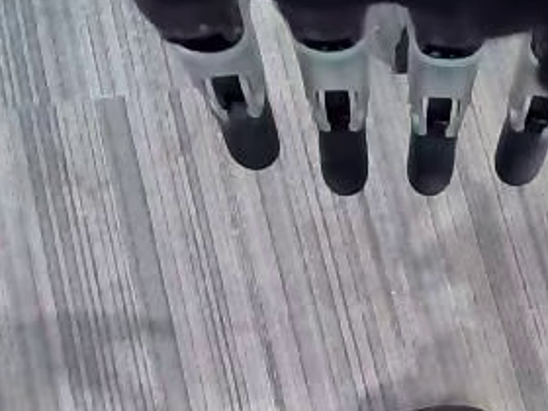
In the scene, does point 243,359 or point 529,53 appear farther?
point 243,359

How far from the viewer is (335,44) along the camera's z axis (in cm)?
13.2

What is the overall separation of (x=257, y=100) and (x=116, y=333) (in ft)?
1.543

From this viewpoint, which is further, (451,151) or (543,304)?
(543,304)

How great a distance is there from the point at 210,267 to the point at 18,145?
0.214 meters

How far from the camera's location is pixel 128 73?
67.7 cm

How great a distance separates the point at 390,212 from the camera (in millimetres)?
613

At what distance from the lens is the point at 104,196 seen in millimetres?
631

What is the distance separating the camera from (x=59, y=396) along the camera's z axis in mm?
564

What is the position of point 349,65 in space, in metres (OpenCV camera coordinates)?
(0.017, -0.031, 0.142)

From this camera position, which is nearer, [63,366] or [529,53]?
[529,53]

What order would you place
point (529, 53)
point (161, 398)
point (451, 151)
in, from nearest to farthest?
point (529, 53) < point (451, 151) < point (161, 398)

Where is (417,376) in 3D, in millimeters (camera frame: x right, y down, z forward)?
(134, 161, 550)

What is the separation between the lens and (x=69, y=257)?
0.611m

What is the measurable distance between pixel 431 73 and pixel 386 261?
0.465 m

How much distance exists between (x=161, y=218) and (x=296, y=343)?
177 mm

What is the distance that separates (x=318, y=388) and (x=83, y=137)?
33.2 cm

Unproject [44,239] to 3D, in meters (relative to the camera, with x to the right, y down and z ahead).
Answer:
(-0.208, 0.036, 0.617)

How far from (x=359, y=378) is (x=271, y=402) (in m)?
0.085

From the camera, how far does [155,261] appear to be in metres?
0.606

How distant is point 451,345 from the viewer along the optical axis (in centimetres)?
55.9

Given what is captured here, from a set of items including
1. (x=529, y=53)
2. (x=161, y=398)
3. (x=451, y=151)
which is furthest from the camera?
(x=161, y=398)

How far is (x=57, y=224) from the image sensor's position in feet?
2.042
